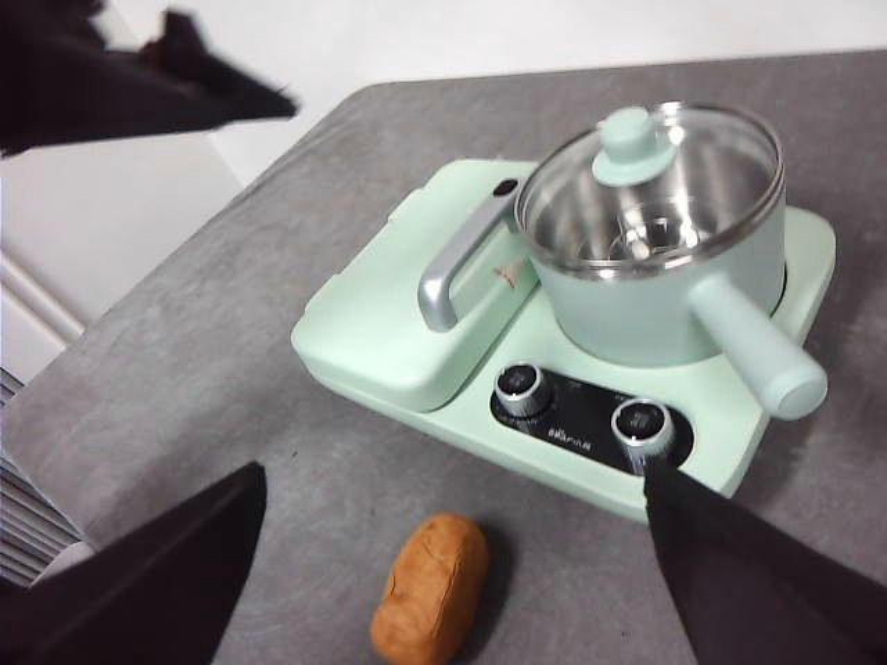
If a scanner swept across the photo starting from its right edge, which would it reach first, the potato or the lid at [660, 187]? Format: JSON
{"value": "the lid"}
If you spun the picture half a turn, which of the potato or the lid would sit higher in the frame? Format: JSON
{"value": "the potato"}
If the picture were gradually cropped from its right side, which of the lid or the potato would survive longer? Format: JSON
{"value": "the potato"}
If you spun the picture half a turn, which of the potato or the lid would sit higher in the frame? Format: JSON
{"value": "the potato"}
